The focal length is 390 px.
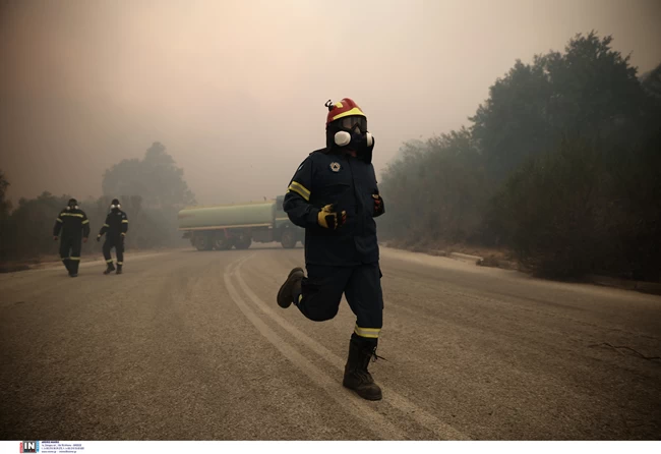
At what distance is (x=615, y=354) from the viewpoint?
3.71 meters

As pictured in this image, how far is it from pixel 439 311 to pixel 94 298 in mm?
6159

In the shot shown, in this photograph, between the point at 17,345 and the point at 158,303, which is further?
the point at 158,303

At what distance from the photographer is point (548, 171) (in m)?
9.84

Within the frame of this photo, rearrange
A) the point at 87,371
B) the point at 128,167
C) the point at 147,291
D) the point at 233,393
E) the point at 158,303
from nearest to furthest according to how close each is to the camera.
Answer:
the point at 233,393 < the point at 87,371 < the point at 158,303 < the point at 147,291 < the point at 128,167

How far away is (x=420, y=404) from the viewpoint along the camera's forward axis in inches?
106

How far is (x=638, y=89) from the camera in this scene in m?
22.5

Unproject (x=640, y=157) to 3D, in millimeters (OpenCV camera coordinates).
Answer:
(8234, -1852, 10422)

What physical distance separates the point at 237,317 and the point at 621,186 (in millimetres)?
9152

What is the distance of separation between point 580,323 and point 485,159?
24.2 meters

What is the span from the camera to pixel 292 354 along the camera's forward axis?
12.6 feet

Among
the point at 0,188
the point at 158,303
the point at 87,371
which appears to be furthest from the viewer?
the point at 0,188

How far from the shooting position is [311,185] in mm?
3037

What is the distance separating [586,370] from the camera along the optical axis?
3326 millimetres

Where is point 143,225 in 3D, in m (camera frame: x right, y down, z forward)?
(-15.24, -0.12, 32.00)

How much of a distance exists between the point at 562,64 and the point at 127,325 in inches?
1194

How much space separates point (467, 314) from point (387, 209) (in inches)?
893

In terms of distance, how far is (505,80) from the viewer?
2798 centimetres

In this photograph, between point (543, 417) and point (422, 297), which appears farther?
point (422, 297)

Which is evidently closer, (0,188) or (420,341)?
(420,341)

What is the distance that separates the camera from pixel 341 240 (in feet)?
9.73

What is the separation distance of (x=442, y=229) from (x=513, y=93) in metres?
13.5

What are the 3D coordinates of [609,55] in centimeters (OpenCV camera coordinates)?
(1644, -1009, 2308)
